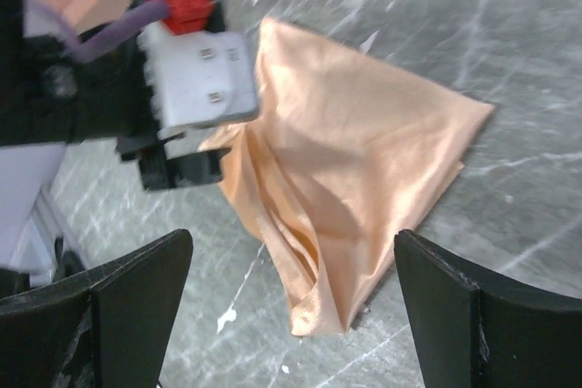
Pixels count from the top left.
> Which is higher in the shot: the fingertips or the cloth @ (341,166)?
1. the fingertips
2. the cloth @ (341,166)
2.
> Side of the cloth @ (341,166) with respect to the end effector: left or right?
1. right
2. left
1.
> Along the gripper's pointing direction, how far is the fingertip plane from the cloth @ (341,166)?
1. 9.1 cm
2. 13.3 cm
2.
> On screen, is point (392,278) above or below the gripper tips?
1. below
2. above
1.
